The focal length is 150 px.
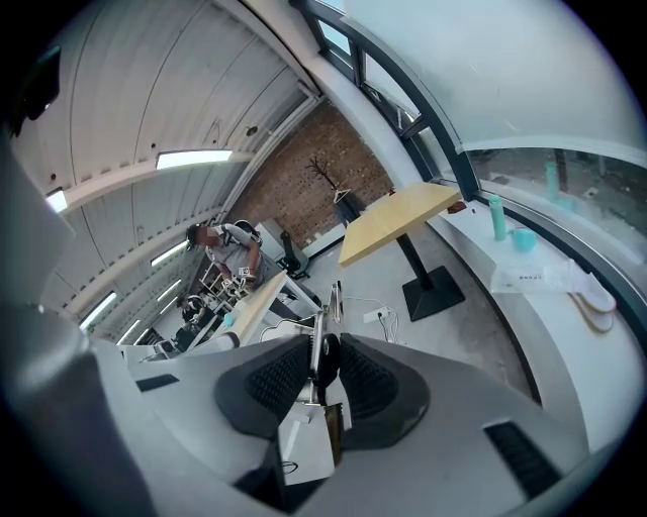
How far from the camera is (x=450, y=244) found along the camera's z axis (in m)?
1.11

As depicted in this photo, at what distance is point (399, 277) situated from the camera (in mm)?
1317

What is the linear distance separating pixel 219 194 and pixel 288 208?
147.4 centimetres

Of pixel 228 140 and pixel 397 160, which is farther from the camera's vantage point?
pixel 228 140

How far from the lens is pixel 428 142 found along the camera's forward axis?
1.05 meters

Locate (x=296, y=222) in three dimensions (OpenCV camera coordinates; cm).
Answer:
(-54.1, -69.8, 295.7)

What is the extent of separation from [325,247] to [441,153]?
2.50 meters

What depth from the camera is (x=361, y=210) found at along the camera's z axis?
2.77 metres

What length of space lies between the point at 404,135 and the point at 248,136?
2.47m

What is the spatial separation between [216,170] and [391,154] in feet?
9.79

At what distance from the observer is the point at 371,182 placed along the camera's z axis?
2494mm

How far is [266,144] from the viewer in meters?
2.15

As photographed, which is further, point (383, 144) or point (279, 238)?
point (279, 238)

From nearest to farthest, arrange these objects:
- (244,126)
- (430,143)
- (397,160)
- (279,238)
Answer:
(430,143) < (397,160) < (244,126) < (279,238)

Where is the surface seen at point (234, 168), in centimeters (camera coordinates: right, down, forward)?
(-166.1, -166.0, 234.7)

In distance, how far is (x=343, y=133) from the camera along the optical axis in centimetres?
208.7

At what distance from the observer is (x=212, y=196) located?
261.2 centimetres

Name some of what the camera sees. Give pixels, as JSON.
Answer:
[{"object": "person", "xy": [228, 252]}]
